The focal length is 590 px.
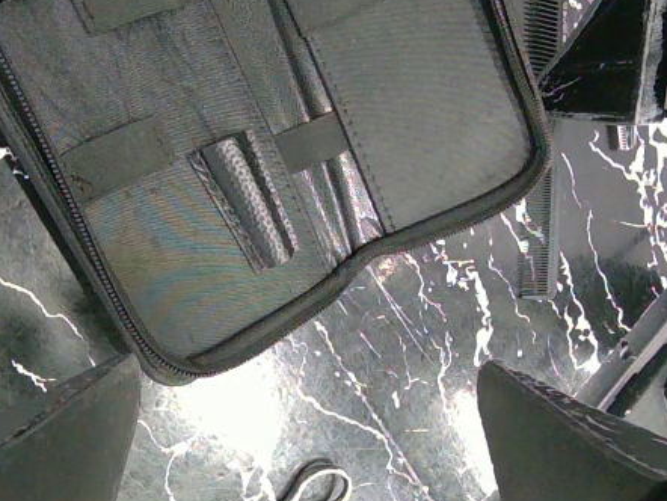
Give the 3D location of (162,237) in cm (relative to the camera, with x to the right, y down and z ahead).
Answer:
(-6.3, -0.5, 21.6)

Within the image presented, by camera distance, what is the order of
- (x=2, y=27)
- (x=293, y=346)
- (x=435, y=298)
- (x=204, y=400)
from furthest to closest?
(x=435, y=298) > (x=293, y=346) > (x=204, y=400) > (x=2, y=27)

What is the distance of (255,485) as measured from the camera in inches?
9.96

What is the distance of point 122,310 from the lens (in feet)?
0.662

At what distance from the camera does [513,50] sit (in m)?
0.263

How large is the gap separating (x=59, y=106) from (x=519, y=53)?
0.190 meters

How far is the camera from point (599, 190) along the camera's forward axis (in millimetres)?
362

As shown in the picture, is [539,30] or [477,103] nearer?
[477,103]

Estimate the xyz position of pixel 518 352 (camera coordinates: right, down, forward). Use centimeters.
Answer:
(10.4, 5.8, 33.2)

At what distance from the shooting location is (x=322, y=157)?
0.256 meters

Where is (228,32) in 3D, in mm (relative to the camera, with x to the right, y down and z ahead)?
(-41, -85, 235)

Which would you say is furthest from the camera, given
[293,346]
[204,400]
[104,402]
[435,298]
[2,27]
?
[435,298]

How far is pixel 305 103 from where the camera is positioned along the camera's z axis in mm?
252

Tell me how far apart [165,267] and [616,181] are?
0.286 meters

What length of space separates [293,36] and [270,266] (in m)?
0.094

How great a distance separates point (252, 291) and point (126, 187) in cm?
6.4

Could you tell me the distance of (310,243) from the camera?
255 mm

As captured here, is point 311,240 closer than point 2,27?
No

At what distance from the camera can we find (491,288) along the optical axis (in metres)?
0.320

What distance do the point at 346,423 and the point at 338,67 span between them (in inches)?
6.34

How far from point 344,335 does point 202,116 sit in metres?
0.116

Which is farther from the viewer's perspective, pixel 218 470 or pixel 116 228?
pixel 218 470

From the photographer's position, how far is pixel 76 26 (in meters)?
0.203
